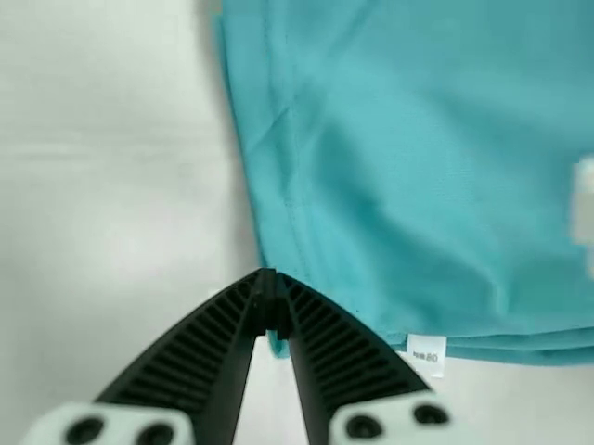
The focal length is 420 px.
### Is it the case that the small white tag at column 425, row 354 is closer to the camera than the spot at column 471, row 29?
No

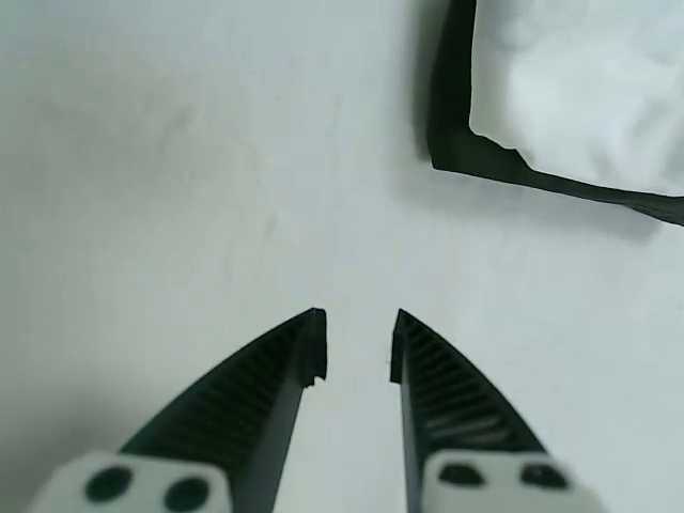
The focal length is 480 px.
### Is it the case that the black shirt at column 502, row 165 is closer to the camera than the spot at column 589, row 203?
Yes

